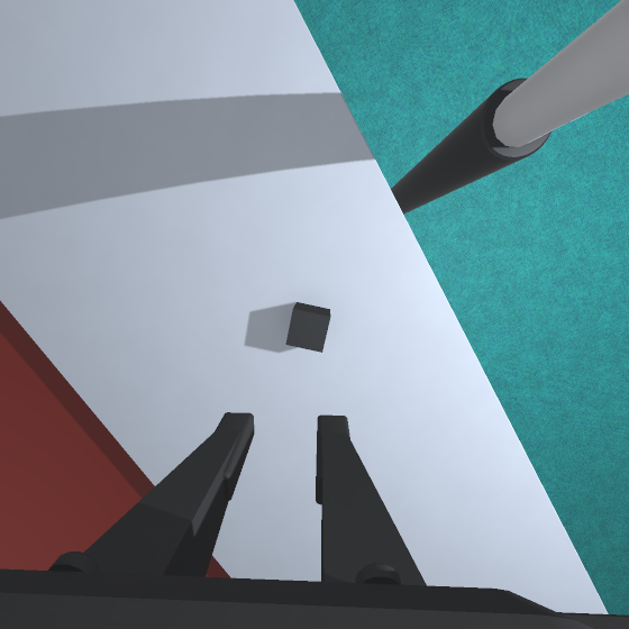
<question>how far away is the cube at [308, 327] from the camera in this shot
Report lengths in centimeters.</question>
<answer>about 37.8cm</answer>
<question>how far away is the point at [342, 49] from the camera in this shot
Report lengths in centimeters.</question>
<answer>about 100.7cm</answer>
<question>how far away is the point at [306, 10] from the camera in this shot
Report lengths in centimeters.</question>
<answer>about 98.6cm</answer>
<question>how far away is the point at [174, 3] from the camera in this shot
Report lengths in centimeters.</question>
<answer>about 34.7cm</answer>
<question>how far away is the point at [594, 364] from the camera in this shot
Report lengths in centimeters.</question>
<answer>about 123.0cm</answer>
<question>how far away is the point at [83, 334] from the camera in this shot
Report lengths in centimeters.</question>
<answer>about 44.6cm</answer>
